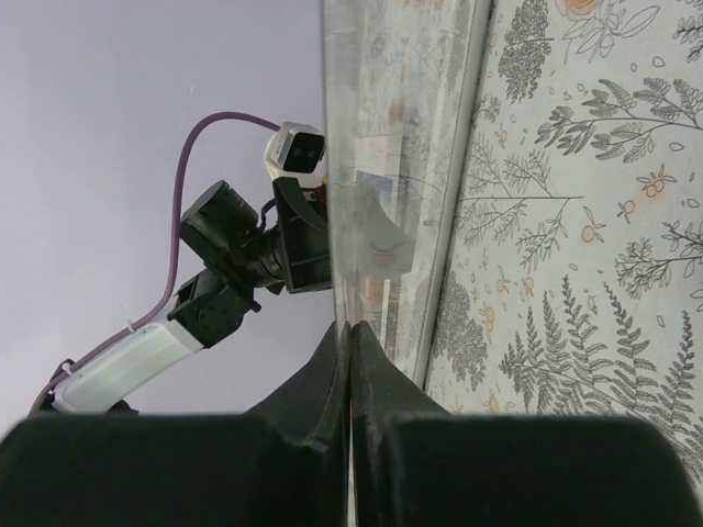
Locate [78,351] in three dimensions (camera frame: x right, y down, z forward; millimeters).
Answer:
(-513, 166, 886)

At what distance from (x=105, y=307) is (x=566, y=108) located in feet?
2.827

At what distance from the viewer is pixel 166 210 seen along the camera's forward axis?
33.32 inches

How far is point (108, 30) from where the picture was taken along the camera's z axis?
0.755m

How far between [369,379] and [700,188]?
152mm

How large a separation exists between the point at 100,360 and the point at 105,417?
565 mm

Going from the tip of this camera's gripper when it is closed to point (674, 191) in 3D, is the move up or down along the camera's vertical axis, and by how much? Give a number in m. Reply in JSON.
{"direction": "up", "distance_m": 0.047}

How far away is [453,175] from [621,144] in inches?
7.05

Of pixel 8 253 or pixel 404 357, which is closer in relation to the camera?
pixel 404 357

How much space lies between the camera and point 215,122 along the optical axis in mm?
823

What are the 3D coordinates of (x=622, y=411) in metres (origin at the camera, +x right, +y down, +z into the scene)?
(0.117, 0.064, 0.202)

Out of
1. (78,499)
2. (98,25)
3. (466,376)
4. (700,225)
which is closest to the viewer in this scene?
(78,499)

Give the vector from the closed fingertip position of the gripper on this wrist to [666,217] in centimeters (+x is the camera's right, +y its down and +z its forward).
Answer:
(12.2, -3.8, 3.3)

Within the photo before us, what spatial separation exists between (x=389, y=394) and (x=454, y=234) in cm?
31.1

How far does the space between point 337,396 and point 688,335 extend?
0.152m

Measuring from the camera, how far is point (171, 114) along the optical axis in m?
0.805

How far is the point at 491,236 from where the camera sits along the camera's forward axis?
321 millimetres

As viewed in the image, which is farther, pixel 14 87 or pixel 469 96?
pixel 14 87

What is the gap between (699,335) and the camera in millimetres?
167

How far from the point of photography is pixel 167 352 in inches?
20.44

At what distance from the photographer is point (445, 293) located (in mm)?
401

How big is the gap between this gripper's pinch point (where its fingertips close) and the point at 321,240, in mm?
276

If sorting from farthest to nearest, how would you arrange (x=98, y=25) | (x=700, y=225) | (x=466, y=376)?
(x=98, y=25) > (x=466, y=376) > (x=700, y=225)

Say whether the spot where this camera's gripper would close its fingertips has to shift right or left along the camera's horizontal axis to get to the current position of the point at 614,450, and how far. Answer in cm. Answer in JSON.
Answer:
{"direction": "right", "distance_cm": 1.8}

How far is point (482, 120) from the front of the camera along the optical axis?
1.107 feet

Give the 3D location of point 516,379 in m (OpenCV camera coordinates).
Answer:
(0.100, 0.070, 0.286)
